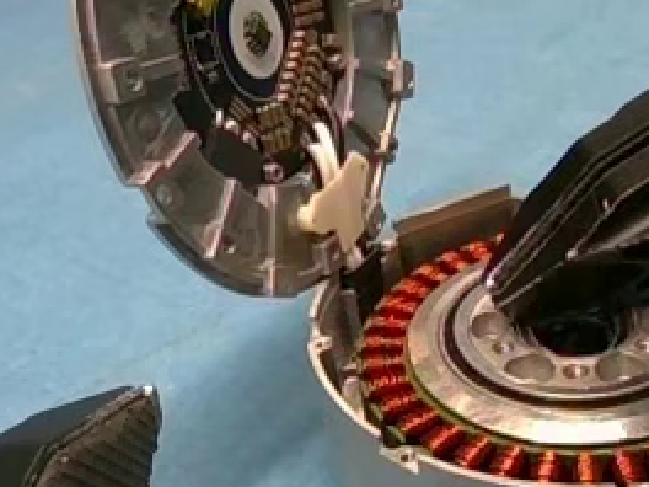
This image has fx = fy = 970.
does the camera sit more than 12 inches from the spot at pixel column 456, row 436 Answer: no
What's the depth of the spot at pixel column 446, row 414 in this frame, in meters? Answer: Somewhere near 0.160 meters.
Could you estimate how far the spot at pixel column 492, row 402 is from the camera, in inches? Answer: 6.2 inches, roughly.
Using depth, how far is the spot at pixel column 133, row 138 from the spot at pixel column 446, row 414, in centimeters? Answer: It's about 6.7 centimeters.
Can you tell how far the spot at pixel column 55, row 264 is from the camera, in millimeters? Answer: The camera is 271 millimeters from the spot at pixel column 55, row 264.
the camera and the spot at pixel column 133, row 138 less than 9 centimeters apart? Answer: no
